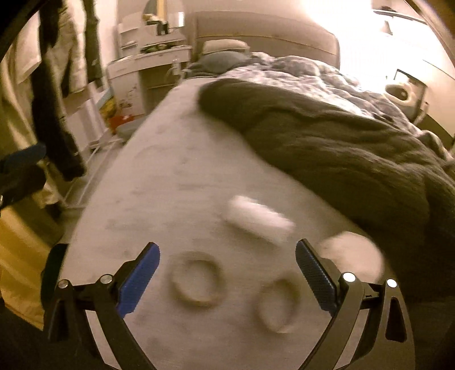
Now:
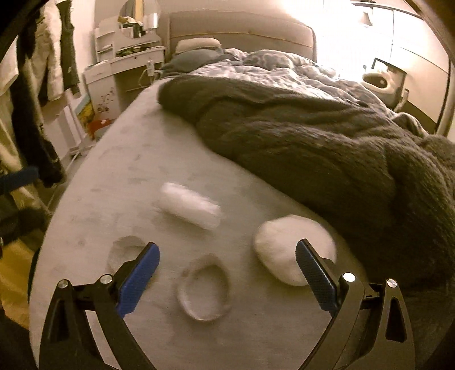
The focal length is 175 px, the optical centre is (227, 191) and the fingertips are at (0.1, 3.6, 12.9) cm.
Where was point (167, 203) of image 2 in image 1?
[237, 217]
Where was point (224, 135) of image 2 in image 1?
[281, 147]
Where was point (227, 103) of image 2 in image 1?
[279, 114]
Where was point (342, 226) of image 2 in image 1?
[385, 243]
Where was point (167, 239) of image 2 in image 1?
[235, 254]
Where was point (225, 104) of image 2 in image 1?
[277, 115]
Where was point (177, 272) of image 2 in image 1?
[250, 287]
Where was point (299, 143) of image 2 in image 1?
[356, 165]
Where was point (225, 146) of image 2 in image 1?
[281, 159]
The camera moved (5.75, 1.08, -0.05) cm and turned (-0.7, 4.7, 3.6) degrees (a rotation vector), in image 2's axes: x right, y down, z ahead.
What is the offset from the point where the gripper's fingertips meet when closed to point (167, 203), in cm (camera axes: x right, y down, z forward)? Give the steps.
Same point in image 1: (237, 217)
Lens distortion: small
Corrected for the turn = (237, 217) rotated by (0.7, -4.7, -3.6) degrees = (224, 215)
Shift in x = 224 - 167 = 57 px
Pixels from centre = 224 - 227 = -3 px
Depth = (focal length * move right - pixels from centre * move ahead) / shift = (175 * 5.75 - (-3) * (-0.05)) / 57 = (1006.25 - 0.15) / 57 = 1006.1 / 57 = 17.7 cm
Right of the camera ≈ -6.3 cm
Down from the camera ≈ 1.3 cm
From the fingertips = (right, down, depth) - fingertips = (-6.3, 1.3, 17.7) - (0.1, 3.6, 12.9) = (-6.4, -2.3, 4.8) cm
Would closing now pinch that exact spot? no
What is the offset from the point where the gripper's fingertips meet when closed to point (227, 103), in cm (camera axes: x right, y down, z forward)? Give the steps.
Same point in image 1: (279, 114)
Lens distortion: too large to triangulate
Depth ≈ 25.6 cm
Right of the camera ≈ 0.0 cm
Down from the camera ≈ -14.1 cm
From the fingertips = (right, down, depth) - fingertips = (0.0, -14.1, 25.6) - (0.1, 3.6, 12.9) = (-0.1, -17.7, 12.7) cm
Would closing now pinch that exact spot? no
